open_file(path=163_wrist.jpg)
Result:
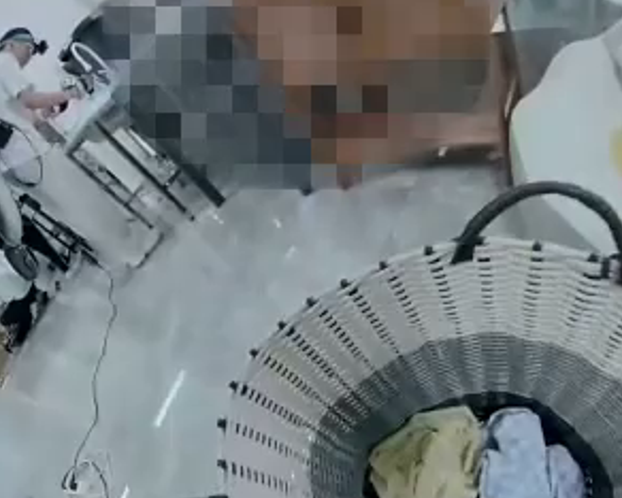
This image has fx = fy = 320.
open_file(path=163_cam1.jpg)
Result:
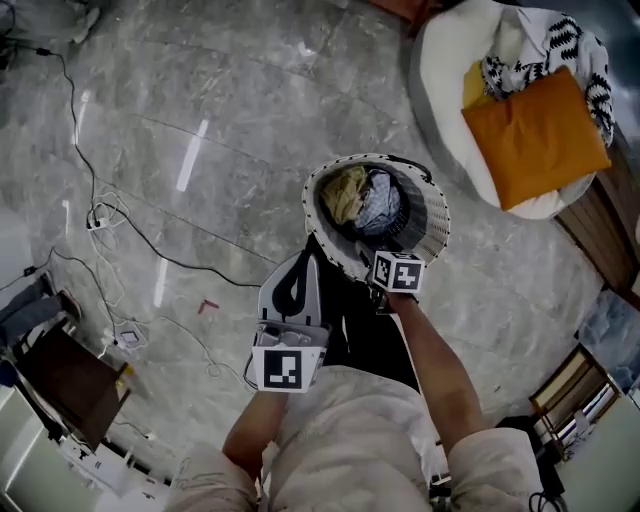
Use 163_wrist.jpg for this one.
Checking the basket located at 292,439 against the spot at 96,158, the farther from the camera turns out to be the spot at 96,158.
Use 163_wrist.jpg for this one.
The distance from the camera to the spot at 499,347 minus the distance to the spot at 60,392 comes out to -1205 mm.
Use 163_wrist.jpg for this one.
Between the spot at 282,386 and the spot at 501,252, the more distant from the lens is the spot at 282,386.
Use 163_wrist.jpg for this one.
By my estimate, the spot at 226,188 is 1895 mm from the camera.
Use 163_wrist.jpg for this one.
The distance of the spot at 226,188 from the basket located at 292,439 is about 1736 mm.
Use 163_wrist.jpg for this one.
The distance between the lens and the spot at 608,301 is 200 mm.
